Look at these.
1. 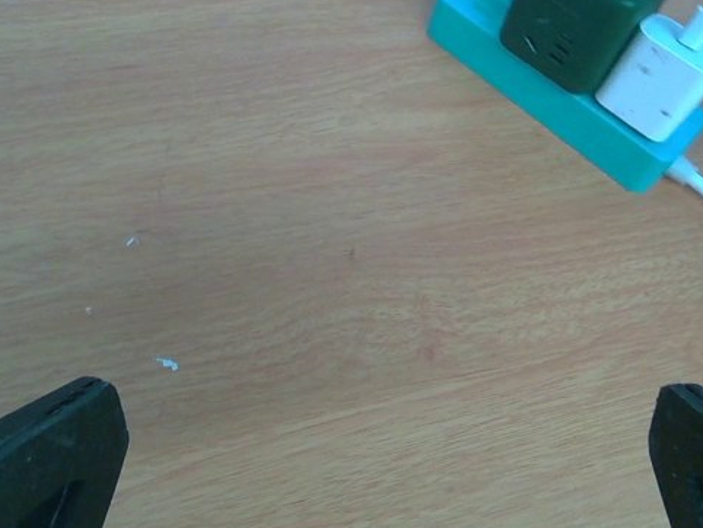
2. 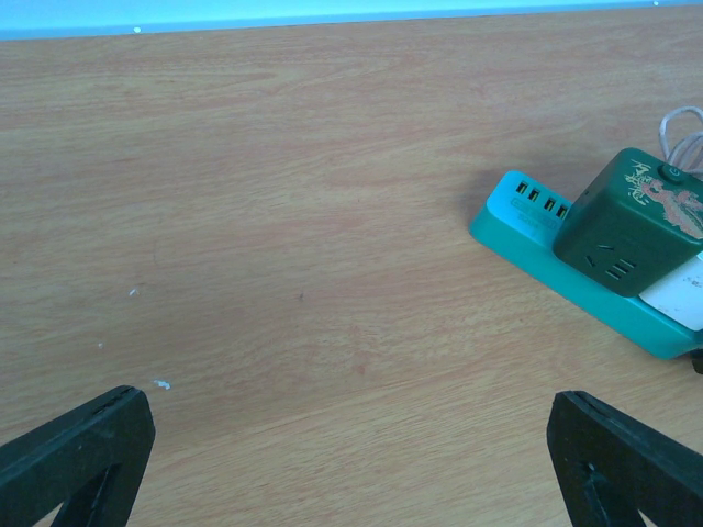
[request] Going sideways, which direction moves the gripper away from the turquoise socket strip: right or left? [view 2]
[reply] left
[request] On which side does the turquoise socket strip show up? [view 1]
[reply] right
